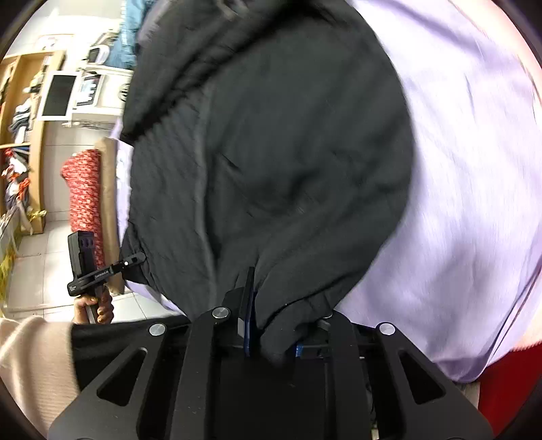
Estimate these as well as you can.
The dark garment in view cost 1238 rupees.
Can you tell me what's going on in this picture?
A dark long-sleeved garment is spread over a pale lavender sheet while black grippers hold onto it, with a cluttered room in the background.

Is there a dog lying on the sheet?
No, there isn't.

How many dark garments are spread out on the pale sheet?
There is one dark garment.

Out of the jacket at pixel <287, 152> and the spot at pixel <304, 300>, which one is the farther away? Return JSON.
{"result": "jacket at pixel <287, 152>"}

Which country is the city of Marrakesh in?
Morocco

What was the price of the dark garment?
It cost 1238 rupees.

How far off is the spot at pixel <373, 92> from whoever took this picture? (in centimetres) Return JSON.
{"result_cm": 11.2}

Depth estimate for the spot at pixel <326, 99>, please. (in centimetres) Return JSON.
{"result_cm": 13.2}

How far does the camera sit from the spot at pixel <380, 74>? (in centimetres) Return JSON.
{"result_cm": 10.6}

